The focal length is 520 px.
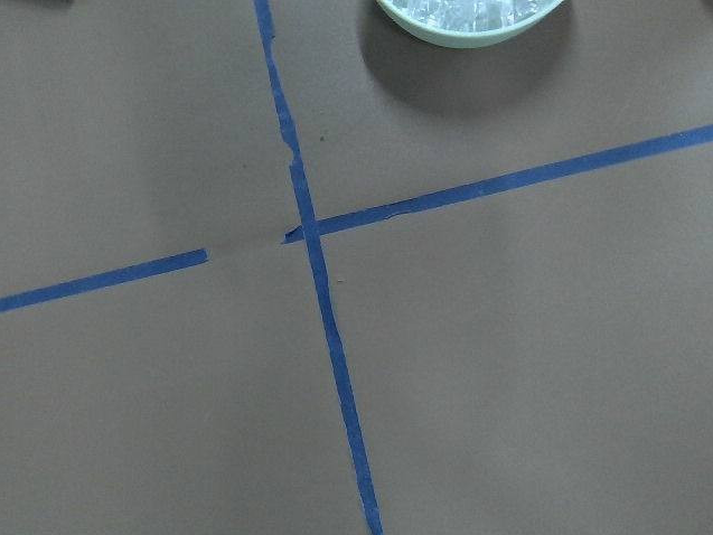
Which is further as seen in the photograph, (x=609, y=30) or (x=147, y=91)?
(x=147, y=91)

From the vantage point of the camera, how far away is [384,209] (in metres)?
0.338

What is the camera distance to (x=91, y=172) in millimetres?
356

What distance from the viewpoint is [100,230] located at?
1.164 ft

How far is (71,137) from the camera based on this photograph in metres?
0.358

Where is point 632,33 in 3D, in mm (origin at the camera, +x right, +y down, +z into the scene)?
(175, -149, 326)

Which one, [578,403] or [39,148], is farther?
[39,148]

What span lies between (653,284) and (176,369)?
31.2cm

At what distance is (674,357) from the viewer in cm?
31.9

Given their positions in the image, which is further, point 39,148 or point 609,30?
point 39,148

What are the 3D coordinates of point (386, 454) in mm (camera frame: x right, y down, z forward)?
(19, 121, 334)

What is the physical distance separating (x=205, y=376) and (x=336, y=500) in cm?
11.8

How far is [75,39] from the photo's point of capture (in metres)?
0.360

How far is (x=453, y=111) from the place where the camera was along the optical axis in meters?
0.335

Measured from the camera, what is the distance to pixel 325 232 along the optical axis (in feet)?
1.118

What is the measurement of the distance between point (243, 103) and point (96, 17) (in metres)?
0.123

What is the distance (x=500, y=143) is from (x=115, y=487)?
343 millimetres

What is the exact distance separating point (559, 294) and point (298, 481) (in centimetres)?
20.7

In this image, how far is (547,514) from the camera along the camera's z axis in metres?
0.324

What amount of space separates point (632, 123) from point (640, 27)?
0.202 ft

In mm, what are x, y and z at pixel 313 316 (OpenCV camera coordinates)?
(-28, 32, 340)
